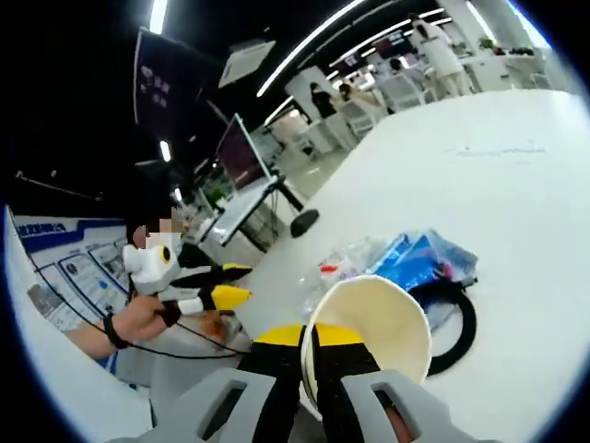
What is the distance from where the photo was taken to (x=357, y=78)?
2555 millimetres

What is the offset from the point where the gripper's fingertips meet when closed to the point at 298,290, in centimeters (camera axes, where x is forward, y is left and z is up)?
(25.0, 2.4, -6.4)

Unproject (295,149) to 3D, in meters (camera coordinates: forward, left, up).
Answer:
(4.591, 0.226, 2.020)

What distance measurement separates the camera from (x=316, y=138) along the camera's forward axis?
3781mm

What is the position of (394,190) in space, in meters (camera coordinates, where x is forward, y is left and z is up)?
(0.410, -0.206, 0.092)

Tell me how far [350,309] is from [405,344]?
2.04 inches

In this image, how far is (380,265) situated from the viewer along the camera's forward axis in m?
0.27

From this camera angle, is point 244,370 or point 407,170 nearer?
point 244,370

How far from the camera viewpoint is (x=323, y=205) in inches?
23.21

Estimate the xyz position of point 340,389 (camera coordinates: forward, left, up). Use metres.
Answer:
(0.050, -0.012, -0.055)

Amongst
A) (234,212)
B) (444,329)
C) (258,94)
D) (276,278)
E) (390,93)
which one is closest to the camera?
(444,329)

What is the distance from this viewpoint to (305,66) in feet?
12.03

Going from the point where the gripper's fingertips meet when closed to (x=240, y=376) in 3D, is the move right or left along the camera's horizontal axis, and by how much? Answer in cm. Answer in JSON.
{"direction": "left", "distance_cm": 3.4}

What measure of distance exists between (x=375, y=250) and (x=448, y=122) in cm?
57.8

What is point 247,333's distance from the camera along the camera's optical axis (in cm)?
36.7

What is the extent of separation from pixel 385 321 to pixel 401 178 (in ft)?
1.31

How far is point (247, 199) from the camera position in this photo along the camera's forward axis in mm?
621

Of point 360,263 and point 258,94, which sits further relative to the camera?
point 258,94

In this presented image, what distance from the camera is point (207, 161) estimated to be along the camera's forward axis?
399.4 centimetres

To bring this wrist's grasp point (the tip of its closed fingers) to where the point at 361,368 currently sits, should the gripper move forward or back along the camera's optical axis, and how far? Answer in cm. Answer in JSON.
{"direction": "back", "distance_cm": 6.7}

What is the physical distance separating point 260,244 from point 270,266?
1.24 meters

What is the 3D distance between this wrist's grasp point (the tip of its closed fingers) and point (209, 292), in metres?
0.16

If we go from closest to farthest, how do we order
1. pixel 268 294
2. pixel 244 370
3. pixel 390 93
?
pixel 244 370, pixel 268 294, pixel 390 93

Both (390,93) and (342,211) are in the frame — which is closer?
(342,211)

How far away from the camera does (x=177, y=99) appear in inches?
16.89

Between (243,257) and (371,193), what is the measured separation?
1.49 m

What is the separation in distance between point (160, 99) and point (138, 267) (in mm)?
630
